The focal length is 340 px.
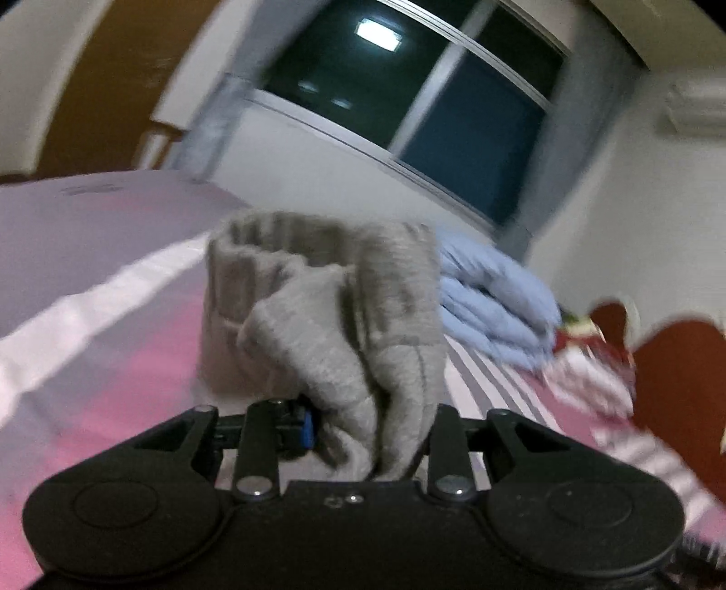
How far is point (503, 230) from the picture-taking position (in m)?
1.786

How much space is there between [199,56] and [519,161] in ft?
6.065

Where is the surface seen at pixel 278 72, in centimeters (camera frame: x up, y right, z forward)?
(124.6, -39.4, 139.1)

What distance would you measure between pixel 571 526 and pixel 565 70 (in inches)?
96.85

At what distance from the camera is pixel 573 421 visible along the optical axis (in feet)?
2.462

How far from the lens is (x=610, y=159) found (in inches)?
64.02

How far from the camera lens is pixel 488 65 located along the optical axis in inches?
56.84

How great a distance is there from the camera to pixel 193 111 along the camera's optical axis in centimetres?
129.4

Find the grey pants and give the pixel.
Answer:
(327, 318)

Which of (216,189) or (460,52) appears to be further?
(460,52)

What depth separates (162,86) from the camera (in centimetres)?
120.0

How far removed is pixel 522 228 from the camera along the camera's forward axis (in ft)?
5.508

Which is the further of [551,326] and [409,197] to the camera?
[409,197]

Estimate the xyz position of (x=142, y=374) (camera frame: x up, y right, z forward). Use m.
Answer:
(-0.051, -0.177, 0.239)

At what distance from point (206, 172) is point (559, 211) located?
78.70 inches

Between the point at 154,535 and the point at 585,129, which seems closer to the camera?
the point at 154,535

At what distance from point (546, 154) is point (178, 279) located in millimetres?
1942

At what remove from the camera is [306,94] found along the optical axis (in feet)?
4.767
